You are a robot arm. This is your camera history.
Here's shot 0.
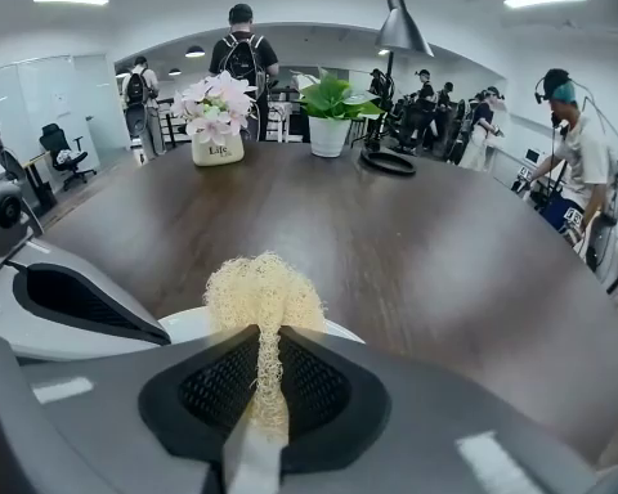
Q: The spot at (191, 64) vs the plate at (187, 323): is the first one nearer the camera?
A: No
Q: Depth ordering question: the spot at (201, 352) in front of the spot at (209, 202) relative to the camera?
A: Yes
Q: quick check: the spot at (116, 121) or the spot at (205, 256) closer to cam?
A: The spot at (205, 256)
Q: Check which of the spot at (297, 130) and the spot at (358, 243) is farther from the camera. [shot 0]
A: The spot at (297, 130)
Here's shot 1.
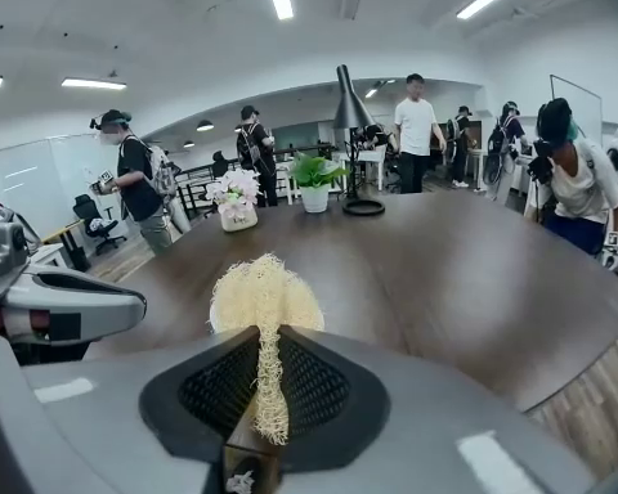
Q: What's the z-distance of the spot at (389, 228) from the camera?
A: About 0.501 m
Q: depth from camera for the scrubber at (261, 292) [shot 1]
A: About 0.111 m
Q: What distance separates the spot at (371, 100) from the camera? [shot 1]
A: About 3.823 m
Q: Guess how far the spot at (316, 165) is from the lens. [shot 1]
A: About 0.605 m
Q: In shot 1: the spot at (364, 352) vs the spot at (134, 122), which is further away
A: The spot at (134, 122)
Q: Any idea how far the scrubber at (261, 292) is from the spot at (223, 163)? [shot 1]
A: About 3.575 m
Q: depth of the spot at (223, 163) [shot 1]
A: About 3.018 m
